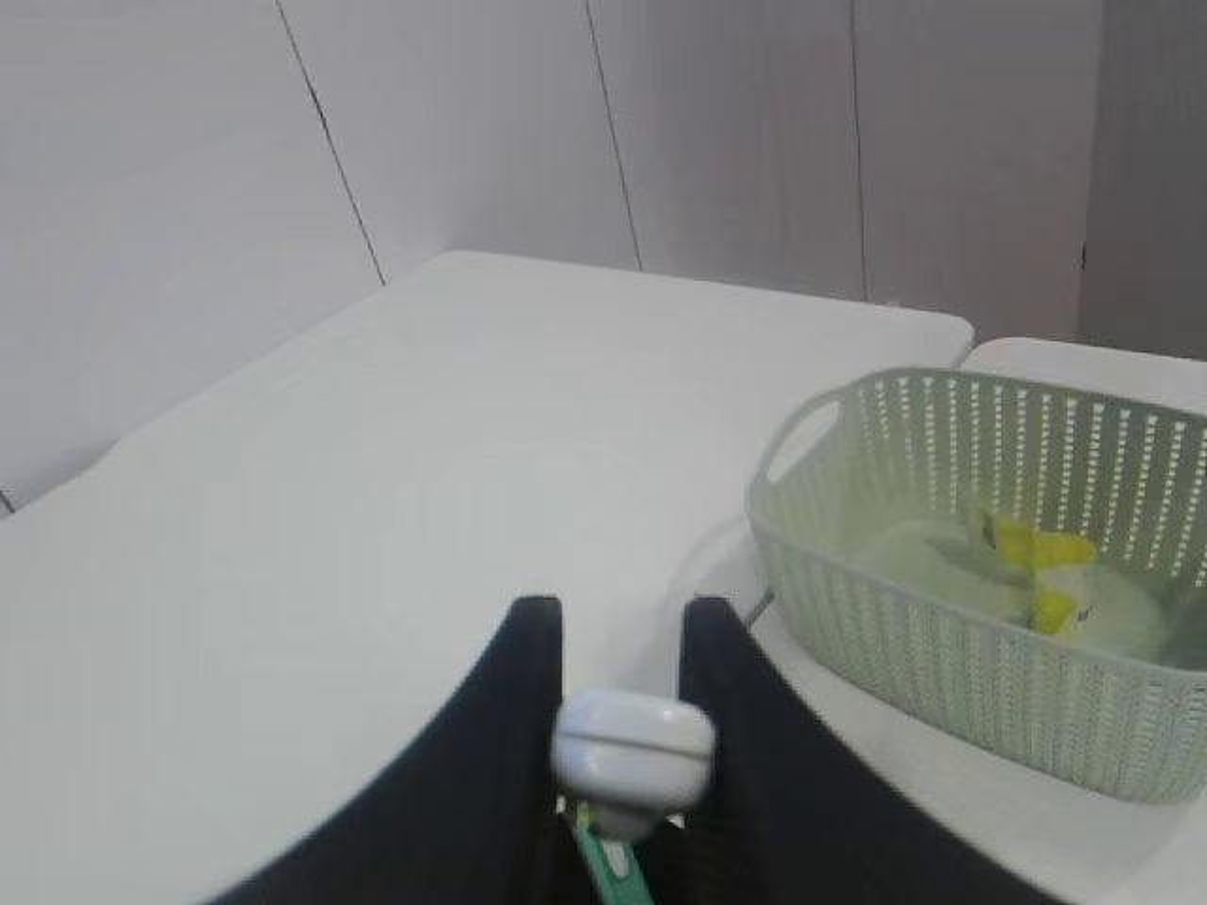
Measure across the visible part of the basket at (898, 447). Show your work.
True size ≈ 17.2 cm
Edges: (960, 737), (1019, 382)
Size in pixels = √((1019 - 960)² + (737 - 382)²) = 360 px
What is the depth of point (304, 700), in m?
0.50
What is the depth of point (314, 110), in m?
0.83
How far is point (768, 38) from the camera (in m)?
1.34
